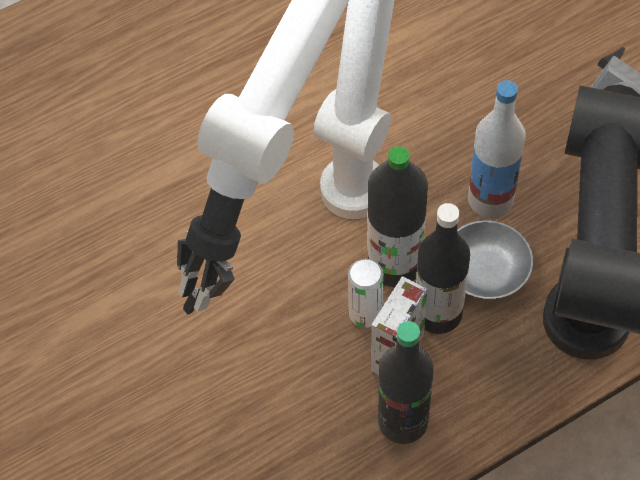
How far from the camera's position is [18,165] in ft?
7.464

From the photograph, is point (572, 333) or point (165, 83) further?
point (165, 83)

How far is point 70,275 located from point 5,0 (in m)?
1.515

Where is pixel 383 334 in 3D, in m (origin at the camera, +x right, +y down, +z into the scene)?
(0.091, 0.136, 1.928)

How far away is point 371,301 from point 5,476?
60.5 cm

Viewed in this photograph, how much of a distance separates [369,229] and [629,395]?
105.7 centimetres

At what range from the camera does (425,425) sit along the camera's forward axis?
1.983 m

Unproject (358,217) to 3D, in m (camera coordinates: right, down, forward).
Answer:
(0.063, -0.037, 2.192)

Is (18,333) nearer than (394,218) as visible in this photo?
No

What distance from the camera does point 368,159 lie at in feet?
6.753

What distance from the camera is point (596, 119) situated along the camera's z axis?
190.1 cm

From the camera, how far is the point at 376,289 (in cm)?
199.6

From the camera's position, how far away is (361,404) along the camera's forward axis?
2034 mm

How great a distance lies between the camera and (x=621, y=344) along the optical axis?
2.053m

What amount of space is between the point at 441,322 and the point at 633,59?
643 millimetres

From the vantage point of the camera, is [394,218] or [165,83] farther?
[165,83]

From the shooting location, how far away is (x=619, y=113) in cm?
189.8
